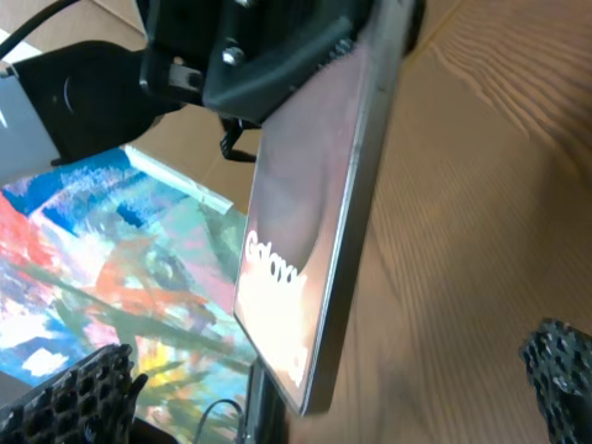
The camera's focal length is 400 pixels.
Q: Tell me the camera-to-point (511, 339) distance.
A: 25.3 cm
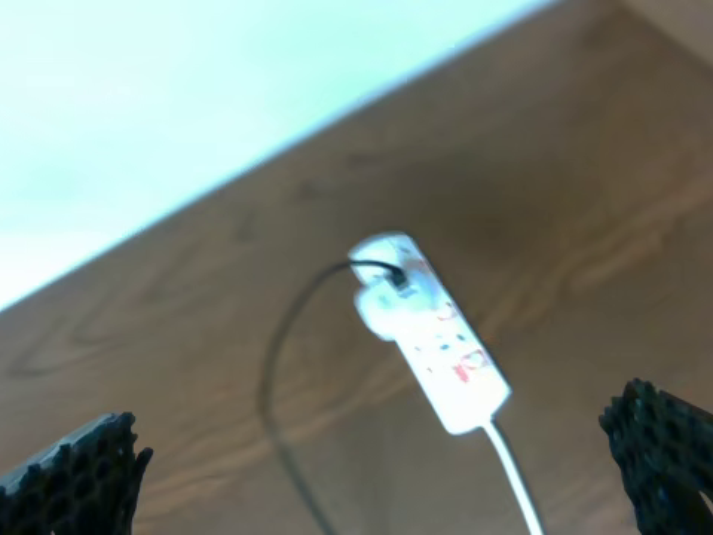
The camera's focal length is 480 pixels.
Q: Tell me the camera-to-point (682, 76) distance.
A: 52.4 cm
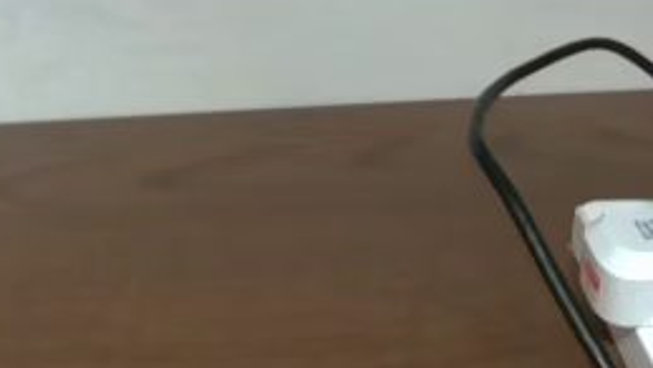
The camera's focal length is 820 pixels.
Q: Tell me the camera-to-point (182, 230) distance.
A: 47.4 cm
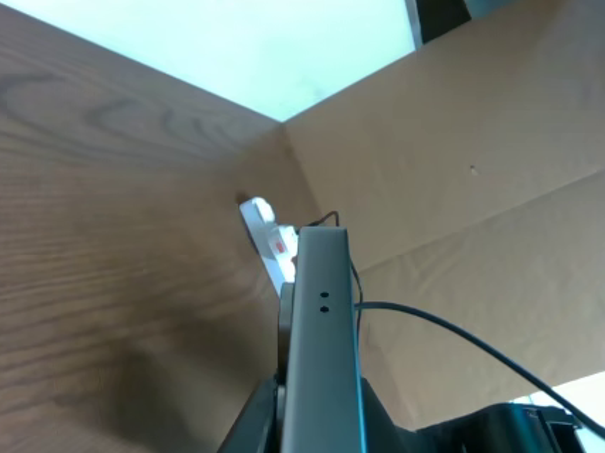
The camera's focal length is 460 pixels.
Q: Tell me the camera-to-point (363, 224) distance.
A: 108.2 cm
